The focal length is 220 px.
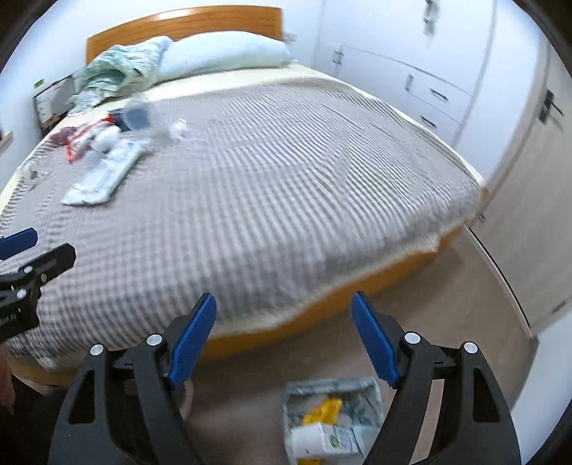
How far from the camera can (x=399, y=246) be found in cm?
31.7

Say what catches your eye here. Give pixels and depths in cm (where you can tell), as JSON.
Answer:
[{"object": "nightstand", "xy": [49, 100]}, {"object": "red-and-white wrapper", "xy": [80, 137]}, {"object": "milk carton", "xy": [319, 438]}, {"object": "yellow wrapper", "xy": [321, 411], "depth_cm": 42.4}, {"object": "flat white plastic package", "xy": [104, 174], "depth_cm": 26.4}, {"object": "wooden headboard", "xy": [186, 21]}]

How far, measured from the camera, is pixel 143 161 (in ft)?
1.02

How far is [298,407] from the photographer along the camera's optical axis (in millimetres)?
407

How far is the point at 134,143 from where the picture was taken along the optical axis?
317mm

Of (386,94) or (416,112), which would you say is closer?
(416,112)

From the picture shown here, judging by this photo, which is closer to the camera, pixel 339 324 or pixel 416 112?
pixel 339 324

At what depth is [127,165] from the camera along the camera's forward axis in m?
0.27

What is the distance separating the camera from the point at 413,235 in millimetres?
322

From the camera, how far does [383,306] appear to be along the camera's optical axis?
67.5 centimetres

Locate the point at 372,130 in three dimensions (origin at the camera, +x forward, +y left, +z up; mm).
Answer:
(512, -237, 290)

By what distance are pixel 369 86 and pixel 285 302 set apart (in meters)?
1.72

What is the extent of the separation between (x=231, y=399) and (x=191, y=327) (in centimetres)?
55.0

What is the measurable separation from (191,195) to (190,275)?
4.63 inches

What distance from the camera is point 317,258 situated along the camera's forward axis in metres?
0.25

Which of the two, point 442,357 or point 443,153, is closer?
point 442,357

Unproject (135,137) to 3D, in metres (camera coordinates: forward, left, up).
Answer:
(0.377, 0.338, 0.226)

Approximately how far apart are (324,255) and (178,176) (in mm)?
234
